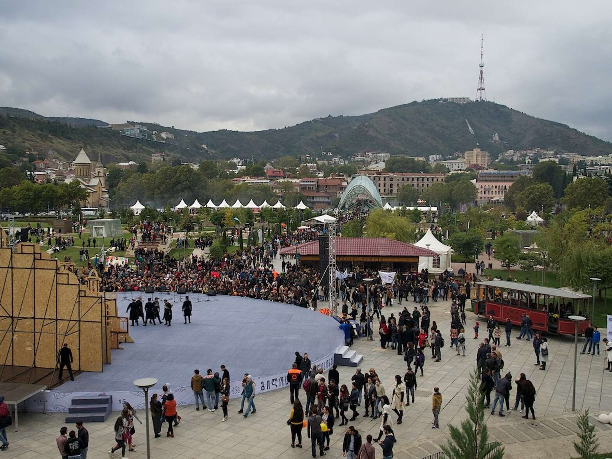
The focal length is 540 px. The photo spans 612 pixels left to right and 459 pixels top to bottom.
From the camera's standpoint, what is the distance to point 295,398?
13.7 metres

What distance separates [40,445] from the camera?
1133 centimetres

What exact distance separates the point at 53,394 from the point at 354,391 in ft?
24.0

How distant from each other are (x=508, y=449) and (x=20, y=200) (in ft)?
225

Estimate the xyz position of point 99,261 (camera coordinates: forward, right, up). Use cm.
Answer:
(3578, -1371, -210)

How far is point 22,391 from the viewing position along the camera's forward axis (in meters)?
12.5

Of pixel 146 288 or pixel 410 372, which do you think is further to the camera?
pixel 146 288

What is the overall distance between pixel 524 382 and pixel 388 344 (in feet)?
22.5

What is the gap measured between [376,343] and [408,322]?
1.65m

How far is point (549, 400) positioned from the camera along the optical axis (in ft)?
46.6

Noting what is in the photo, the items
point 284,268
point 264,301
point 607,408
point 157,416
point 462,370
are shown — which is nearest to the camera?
point 157,416

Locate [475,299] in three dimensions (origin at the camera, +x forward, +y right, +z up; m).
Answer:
(25.96, 8.01, -3.30)

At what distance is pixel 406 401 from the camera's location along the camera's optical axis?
13999mm

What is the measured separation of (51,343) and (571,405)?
1400cm

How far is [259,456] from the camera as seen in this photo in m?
10.9

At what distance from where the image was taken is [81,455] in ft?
33.1

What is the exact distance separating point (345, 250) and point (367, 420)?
20821 millimetres

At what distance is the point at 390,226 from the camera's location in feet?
148

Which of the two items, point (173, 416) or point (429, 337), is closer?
point (173, 416)

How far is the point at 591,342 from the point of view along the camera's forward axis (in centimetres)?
1862

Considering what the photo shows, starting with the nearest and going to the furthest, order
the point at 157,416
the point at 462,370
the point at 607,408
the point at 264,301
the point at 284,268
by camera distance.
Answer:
1. the point at 157,416
2. the point at 607,408
3. the point at 462,370
4. the point at 264,301
5. the point at 284,268

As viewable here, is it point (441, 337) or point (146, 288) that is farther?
point (146, 288)

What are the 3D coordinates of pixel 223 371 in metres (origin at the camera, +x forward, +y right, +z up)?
(13.43, -2.05, -3.50)
